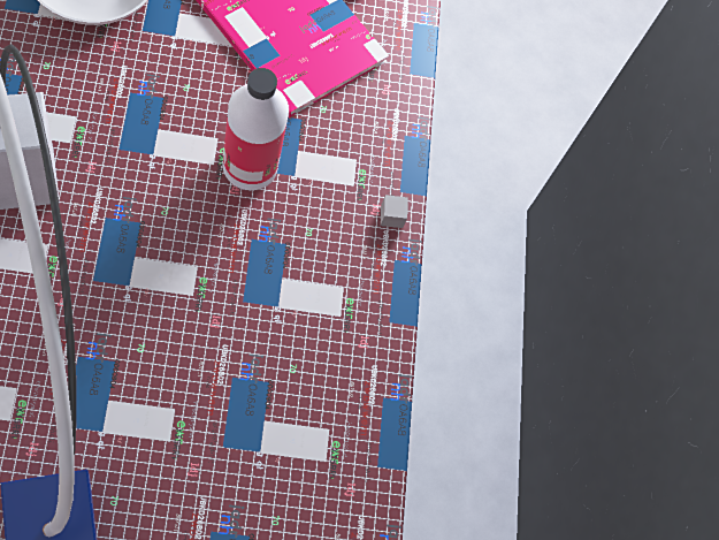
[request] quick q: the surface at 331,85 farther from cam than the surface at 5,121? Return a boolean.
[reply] True
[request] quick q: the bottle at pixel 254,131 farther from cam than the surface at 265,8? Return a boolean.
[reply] False
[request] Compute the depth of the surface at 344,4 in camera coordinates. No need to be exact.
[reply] I'd say 1.4 m.
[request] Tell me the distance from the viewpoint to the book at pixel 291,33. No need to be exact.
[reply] Its depth is about 1.4 m.
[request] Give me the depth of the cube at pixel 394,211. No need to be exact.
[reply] Depth: 1.3 m.
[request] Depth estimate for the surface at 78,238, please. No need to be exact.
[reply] Somewhere near 1.2 m.
